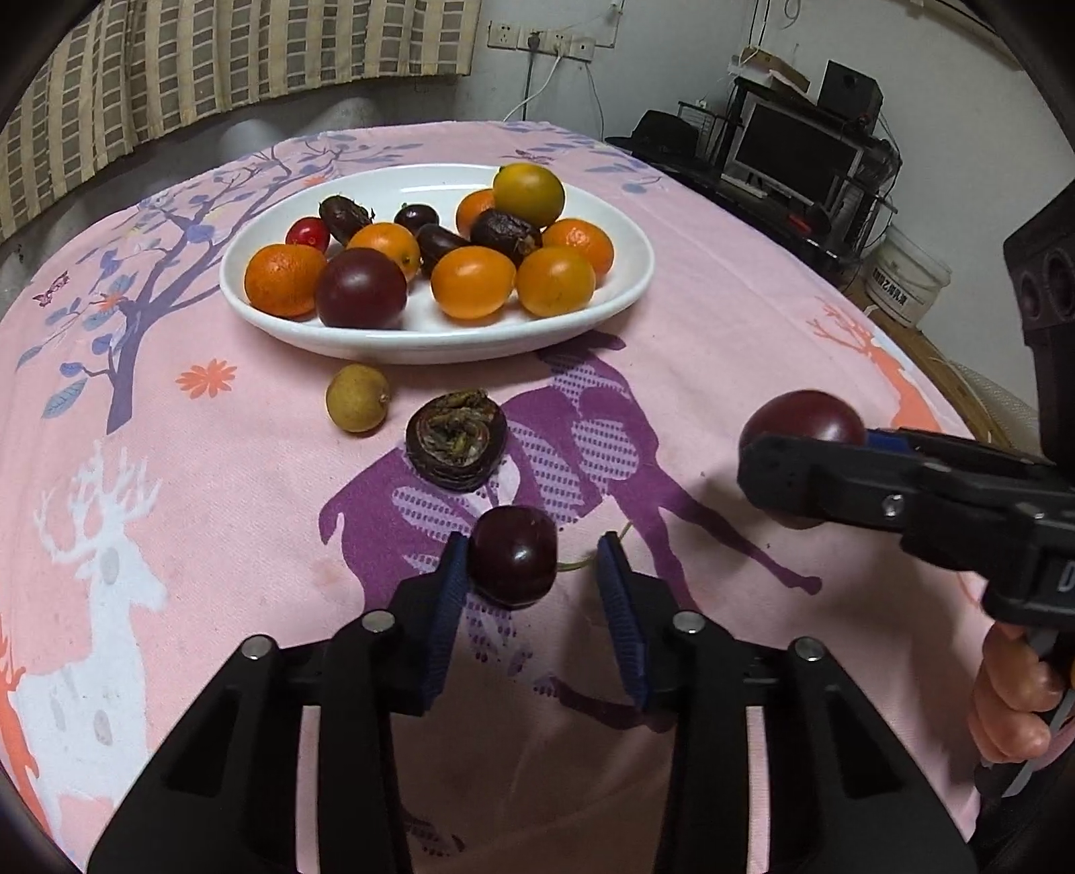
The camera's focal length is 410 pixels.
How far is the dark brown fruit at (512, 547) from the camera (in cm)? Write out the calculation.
True size ≈ 3.0 cm
Edges: (512, 505), (512, 608)
Size in pixels = 608 − 505 = 103 px
Depth = focal length × true size ÷ size in pixels = 410 × 3.0 ÷ 103 = 11.9 cm
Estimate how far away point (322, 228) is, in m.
0.20
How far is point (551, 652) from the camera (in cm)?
11.2
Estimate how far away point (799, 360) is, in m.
0.22
